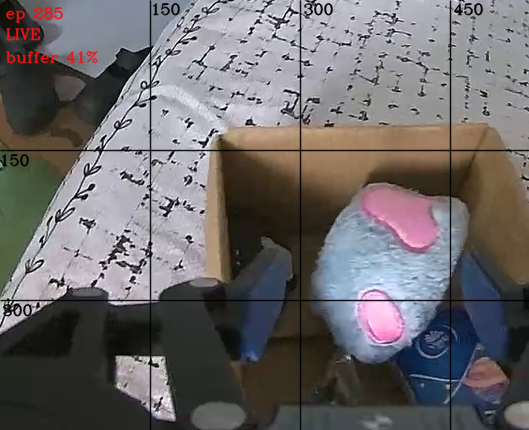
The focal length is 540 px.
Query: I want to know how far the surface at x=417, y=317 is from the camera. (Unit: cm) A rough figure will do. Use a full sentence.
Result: The camera is separated from the surface at x=417, y=317 by 24 centimeters.
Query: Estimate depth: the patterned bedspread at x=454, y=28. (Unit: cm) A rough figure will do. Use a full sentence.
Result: The distance from the camera to the patterned bedspread at x=454, y=28 is 49 centimeters.
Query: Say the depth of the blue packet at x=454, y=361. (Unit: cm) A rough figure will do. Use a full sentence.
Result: The distance from the camera to the blue packet at x=454, y=361 is 27 centimeters.
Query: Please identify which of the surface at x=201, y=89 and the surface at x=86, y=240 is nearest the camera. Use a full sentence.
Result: Measured from the camera, the closer of the surface at x=201, y=89 and the surface at x=86, y=240 is the surface at x=86, y=240.
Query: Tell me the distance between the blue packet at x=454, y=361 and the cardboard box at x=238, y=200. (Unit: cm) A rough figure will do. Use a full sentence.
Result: The distance separating the blue packet at x=454, y=361 and the cardboard box at x=238, y=200 is roughly 15 centimeters.
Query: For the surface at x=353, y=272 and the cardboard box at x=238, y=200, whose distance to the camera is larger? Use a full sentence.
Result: Given the surface at x=353, y=272 and the cardboard box at x=238, y=200, the farther one from the lens is the cardboard box at x=238, y=200.
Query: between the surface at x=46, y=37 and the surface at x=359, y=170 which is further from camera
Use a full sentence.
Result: Depth comparison of the surface at x=46, y=37 and the surface at x=359, y=170: the farther is the surface at x=46, y=37.
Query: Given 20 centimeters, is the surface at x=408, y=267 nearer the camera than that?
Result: No.
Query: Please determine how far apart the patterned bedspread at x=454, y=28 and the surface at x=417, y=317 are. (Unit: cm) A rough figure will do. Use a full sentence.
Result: The distance of the patterned bedspread at x=454, y=28 from the surface at x=417, y=317 is about 37 centimeters.
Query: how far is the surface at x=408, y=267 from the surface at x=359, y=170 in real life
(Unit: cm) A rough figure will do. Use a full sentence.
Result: The straight-line distance between the surface at x=359, y=170 and the surface at x=408, y=267 is 7 centimeters.
